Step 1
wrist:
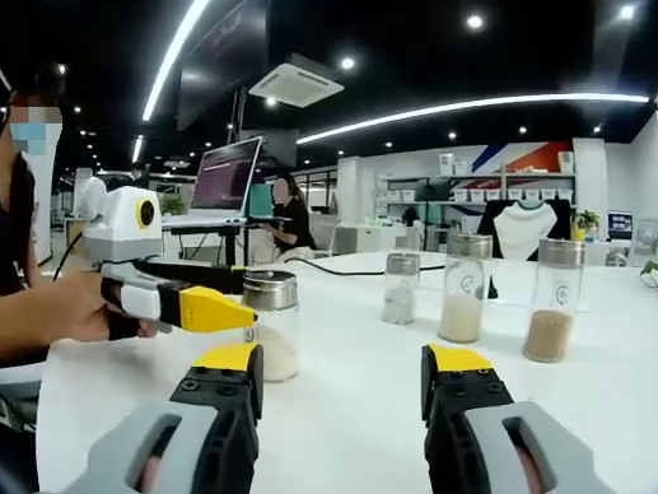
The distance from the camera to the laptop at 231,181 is 0.75 meters.
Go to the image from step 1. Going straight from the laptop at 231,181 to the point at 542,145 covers 5.37 meters.
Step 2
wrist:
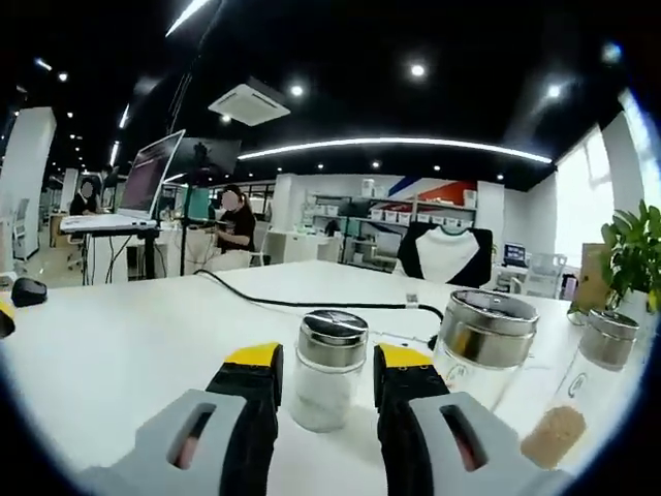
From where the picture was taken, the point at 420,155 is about 4.32 meters away.
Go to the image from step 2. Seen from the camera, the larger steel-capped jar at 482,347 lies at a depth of 0.07 meters.
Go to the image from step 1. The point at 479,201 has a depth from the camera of 4.41 meters.
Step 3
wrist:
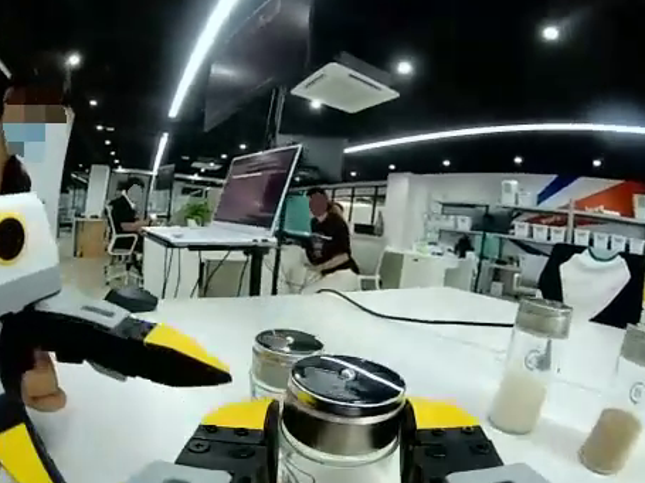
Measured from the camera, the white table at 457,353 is 0.40 meters away.
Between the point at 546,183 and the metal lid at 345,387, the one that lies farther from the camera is the point at 546,183.
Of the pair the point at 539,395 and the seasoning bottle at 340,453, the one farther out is the point at 539,395.
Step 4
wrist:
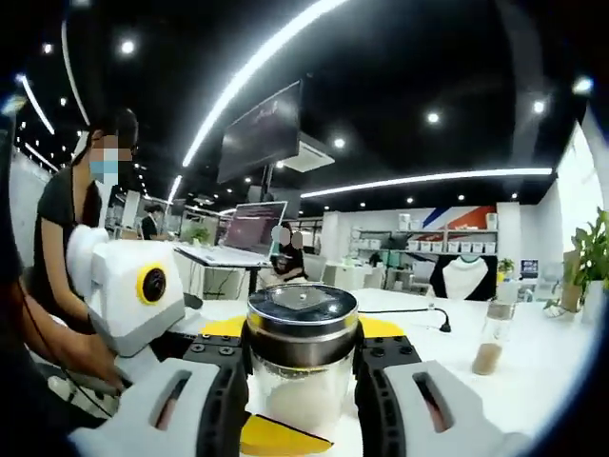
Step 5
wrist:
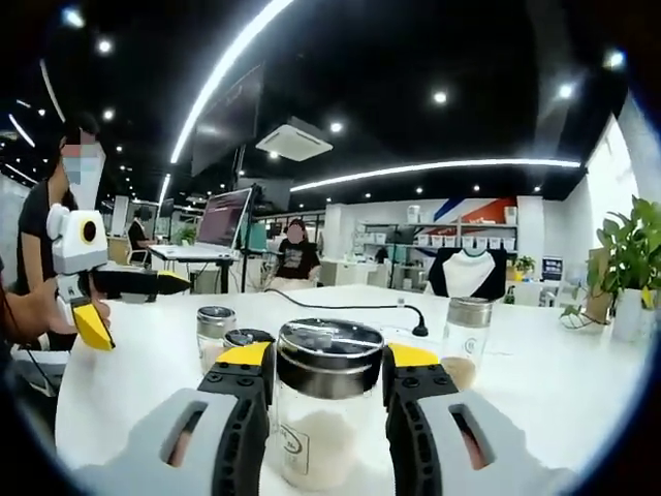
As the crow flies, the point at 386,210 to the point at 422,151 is 2.28 meters.
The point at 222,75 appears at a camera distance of 1.51 meters.
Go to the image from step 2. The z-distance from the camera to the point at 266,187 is 5.45 meters.
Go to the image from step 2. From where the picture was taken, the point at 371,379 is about 0.20 meters away.
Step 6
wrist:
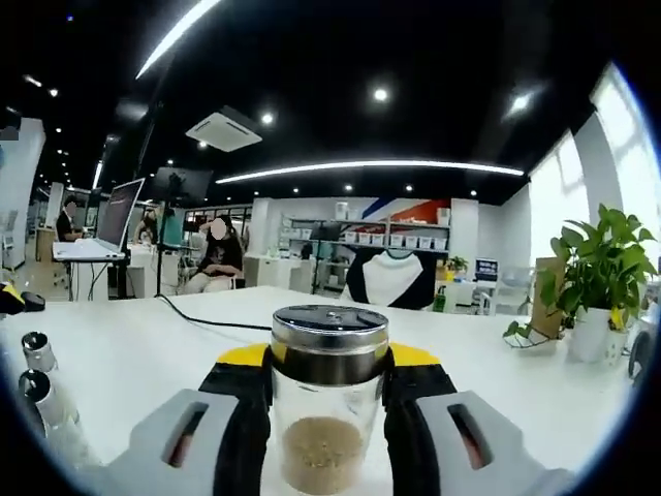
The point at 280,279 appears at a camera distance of 3.38 meters.
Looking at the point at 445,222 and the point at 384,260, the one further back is the point at 445,222.
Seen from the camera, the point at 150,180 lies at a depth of 3.94 meters.
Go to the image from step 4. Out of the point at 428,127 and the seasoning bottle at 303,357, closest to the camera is the seasoning bottle at 303,357.
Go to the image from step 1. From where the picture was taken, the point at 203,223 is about 0.62 meters away.
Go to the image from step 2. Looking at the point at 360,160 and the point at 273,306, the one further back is the point at 360,160.
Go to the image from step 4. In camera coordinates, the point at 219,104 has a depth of 2.08 meters.
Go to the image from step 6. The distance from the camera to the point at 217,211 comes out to 5.29 meters.
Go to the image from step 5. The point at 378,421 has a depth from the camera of 0.16 meters.
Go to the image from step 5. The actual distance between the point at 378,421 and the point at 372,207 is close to 5.92 meters.
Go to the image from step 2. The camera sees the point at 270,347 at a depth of 0.10 meters.
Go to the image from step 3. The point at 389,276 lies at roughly 3.71 meters from the camera.
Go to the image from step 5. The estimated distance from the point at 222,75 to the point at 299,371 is 2.55 meters.
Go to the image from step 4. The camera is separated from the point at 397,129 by 2.64 meters.
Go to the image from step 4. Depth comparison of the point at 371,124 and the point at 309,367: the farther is the point at 371,124.
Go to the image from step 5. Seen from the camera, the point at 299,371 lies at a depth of 0.08 meters.
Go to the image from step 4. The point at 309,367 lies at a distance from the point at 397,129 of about 3.38 meters.
